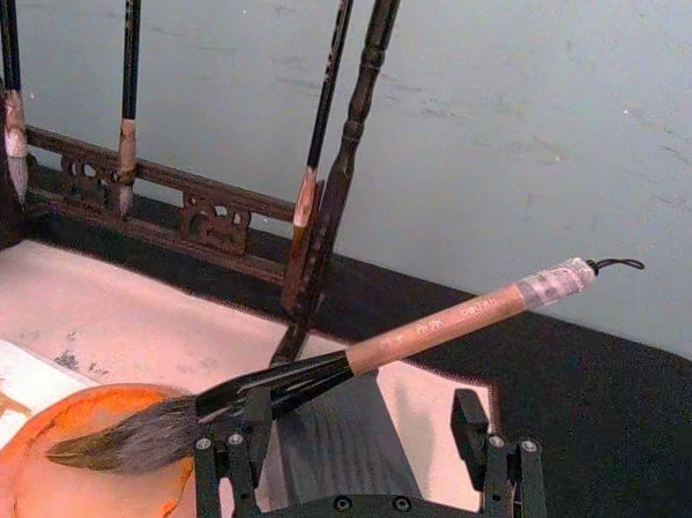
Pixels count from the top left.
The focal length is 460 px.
Along the optical axis, the point at (313,262) lies beyond the brush at (437,329) by 8.7 centimetres.
